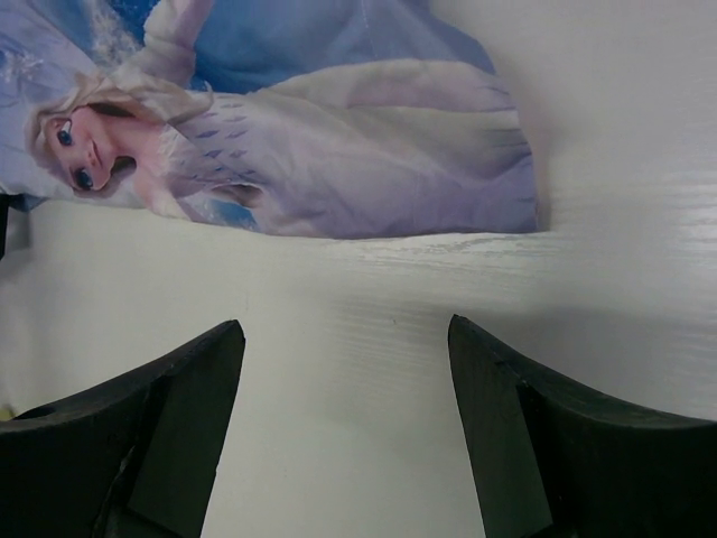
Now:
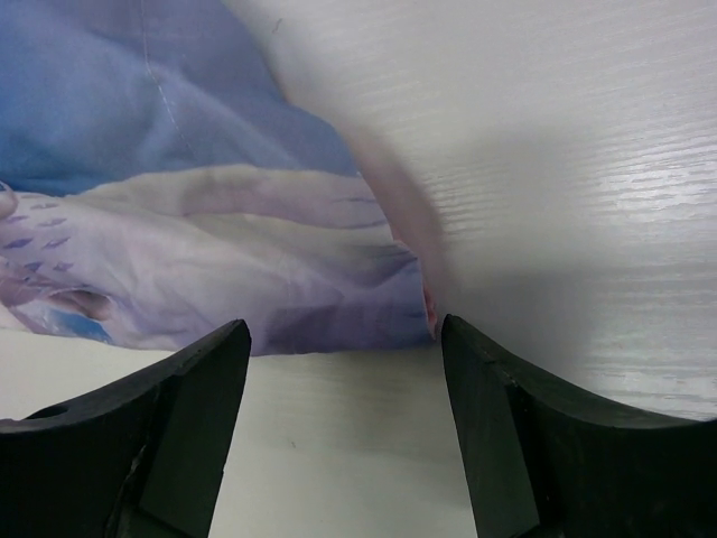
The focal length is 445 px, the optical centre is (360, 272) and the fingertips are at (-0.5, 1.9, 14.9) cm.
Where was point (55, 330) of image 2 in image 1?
[211, 218]
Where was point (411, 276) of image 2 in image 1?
[525, 169]
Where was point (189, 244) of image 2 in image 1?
[340, 141]
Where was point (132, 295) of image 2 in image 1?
[288, 178]
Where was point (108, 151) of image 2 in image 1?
[308, 46]
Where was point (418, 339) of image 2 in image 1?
[523, 224]
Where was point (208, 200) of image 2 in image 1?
[373, 91]
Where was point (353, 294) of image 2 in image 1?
[470, 186]
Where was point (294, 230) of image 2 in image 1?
[435, 119]
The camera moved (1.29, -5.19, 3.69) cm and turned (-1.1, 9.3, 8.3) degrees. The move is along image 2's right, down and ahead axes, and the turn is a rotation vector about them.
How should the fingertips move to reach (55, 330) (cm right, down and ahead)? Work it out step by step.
Match in image 1: (211, 218)
Lens distortion: small
With the camera's turn undone = (211, 218) rotated by (1.1, -9.3, -8.3) degrees = (117, 234)
Shift in y = 234 − 330 = -96 px
Pixels from centre = 234 − 272 = -38 px
Depth = (focal length × move down − pixels from centre × move ahead) / shift = (445 × (-5.19) − (-38) × 3.69) / (-96) = (-2309.55 − (-140.22)) / (-96) = -2169.33 / (-96) = 22.6 cm
Right of the camera ≈ -15.7 cm
Down from the camera ≈ 3.0 cm
From the fingertips = (right, down, depth) − fingertips = (-15.7, 3.0, 22.6) − (-0.5, 1.9, 14.9) = (-15.2, 1.1, 7.7) cm
Between the fingers? no
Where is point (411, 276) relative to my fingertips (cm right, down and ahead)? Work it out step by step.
Match in image 1: (525, 169)
Lens distortion: small
With the camera's turn undone = (525, 169) rotated by (1.1, -9.3, -8.3) degrees = (431, 148)
Shift in y = 148 − 276 = -128 px
Pixels from centre = 148 − 272 = -124 px
Depth = (focal length × move down − pixels from centre × move ahead) / shift = (445 × (-5.19) − (-124) × 3.69) / (-128) = (-2309.55 − (-457.56)) / (-128) = -1851.99 / (-128) = 14.5 cm
Right of the camera = (x − centre x) × depth / focal length = (411 − 360) × 14.5 / 445 = 1.7 cm
Down from the camera = (y − centre y) × depth / focal length = (276 − 272) × 14.5 / 445 = 0.1 cm
From the fingertips = (right, down, depth) − fingertips = (1.7, 0.1, 14.5) − (-0.5, 1.9, 14.9) = (2.2, -1.8, -0.4) cm
Between the fingers? maybe
